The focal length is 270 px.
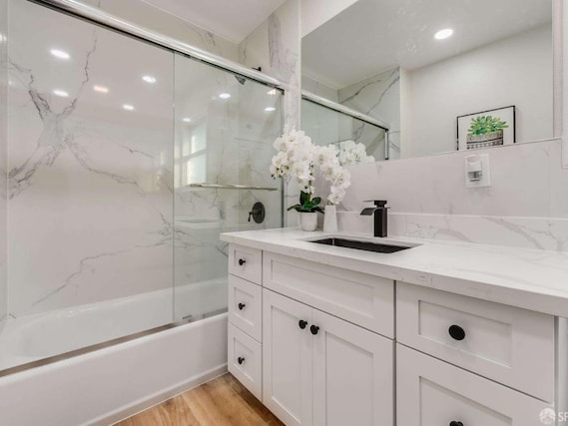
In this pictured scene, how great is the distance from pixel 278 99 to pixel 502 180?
1386mm

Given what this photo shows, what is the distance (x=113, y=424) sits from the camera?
1.19 m

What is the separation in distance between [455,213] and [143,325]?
1603mm

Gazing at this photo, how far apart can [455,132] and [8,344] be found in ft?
6.90

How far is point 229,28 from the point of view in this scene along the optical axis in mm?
2103

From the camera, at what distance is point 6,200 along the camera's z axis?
1.49 meters

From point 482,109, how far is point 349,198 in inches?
26.6

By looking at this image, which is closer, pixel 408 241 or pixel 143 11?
pixel 408 241

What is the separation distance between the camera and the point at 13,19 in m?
1.46

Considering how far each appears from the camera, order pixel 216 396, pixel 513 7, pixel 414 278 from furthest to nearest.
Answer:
pixel 216 396
pixel 513 7
pixel 414 278

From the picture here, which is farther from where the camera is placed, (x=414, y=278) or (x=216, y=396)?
(x=216, y=396)

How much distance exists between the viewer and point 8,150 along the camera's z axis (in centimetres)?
148

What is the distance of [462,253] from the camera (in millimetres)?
839

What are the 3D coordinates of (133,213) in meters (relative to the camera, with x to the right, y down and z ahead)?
(-1.04, 0.00, 1.89)

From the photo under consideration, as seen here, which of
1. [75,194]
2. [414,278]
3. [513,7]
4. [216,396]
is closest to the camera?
[414,278]

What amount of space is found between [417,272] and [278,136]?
146 centimetres

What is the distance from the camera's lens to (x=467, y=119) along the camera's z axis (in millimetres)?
1040

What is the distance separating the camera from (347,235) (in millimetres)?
1309

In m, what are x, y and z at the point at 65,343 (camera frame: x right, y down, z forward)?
(-1.11, 0.66, 1.39)

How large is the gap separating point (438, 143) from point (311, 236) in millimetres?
672

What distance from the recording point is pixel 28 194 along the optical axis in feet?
5.09

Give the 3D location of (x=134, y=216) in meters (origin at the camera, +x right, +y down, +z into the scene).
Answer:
(-1.03, 0.03, 1.89)
